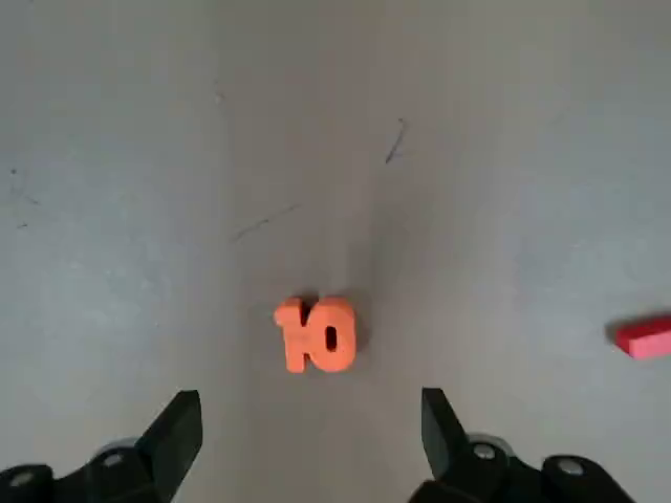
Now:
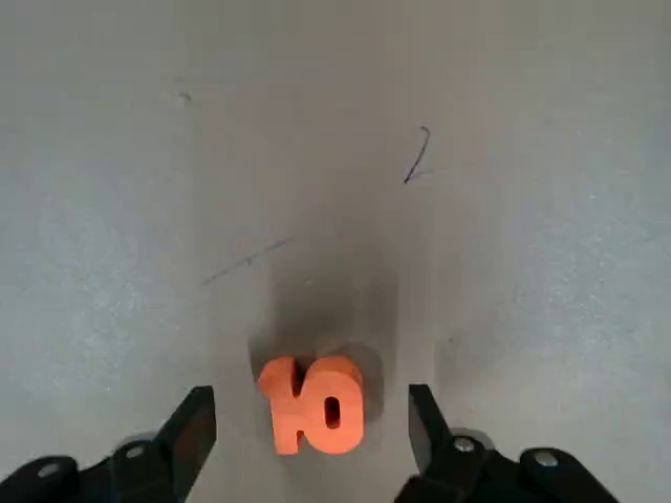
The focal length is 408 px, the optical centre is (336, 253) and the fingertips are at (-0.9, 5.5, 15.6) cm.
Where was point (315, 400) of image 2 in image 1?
[318, 329]
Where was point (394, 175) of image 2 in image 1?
[378, 156]
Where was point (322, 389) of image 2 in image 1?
[323, 320]
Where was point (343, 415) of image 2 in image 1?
[339, 341]
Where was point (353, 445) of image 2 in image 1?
[348, 365]
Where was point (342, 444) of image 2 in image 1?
[339, 364]
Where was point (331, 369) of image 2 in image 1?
[330, 305]
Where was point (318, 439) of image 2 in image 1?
[320, 360]
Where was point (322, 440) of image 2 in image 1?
[323, 361]
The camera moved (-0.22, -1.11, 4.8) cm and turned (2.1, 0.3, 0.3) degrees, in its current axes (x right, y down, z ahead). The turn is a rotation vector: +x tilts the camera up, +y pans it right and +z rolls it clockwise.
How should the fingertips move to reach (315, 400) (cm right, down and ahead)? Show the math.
In image 1: (318, 329)
Lens distortion: small
With the camera's turn undone = (318, 329) rotated by (-2.1, -0.3, -0.3) degrees = (316, 345)
Disparity in y = 345 - 400 = -55 px
Pixels from centre = 345 - 253 = 92 px
Depth = (focal length * move down - pixels from centre * move ahead) / disparity = (408 * (-1.11) - 92 * 4.8) / (-55) = (-452.88 - 441.6) / (-55) = -894.48 / (-55) = 16.3 cm
Right of the camera = (x - centre x) * depth / focal length = (315 - 336) * 16.3 / 408 = -0.8 cm
Down from the camera = (y - centre y) * depth / focal length = (400 - 253) * 16.3 / 408 = 5.9 cm
From the fingertips = (right, down, depth) - fingertips = (-0.8, 5.9, 16.3) - (-0.9, 5.5, 15.6) = (0.1, 0.4, 0.7) cm
Between the fingers? maybe
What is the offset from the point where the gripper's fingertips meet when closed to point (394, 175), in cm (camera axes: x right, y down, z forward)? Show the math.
In image 1: (378, 156)
Lens distortion: small
With the camera's turn undone = (378, 156) rotated by (-2.1, -0.3, -0.3) degrees = (375, 172)
Disparity in x = 375 - 394 = -19 px
Pixels from centre = 375 - 336 = 39 px
Depth = (focal length * move right - pixels from centre * move ahead) / disparity = (408 * (-0.22) - 39 * 4.8) / (-19) = (-89.76 - 187.2) / (-19) = -276.96 / (-19) = 14.6 cm
Right of the camera = (x - centre x) * depth / focal length = (394 - 336) * 14.6 / 408 = 2.1 cm
Down from the camera = (y - centre y) * depth / focal length = (175 - 253) * 14.6 / 408 = -2.8 cm
From the fingertips = (right, down, depth) - fingertips = (2.1, -2.8, 14.6) - (-0.9, 5.5, 15.6) = (3.0, -8.3, -1.0) cm
Between the fingers? no
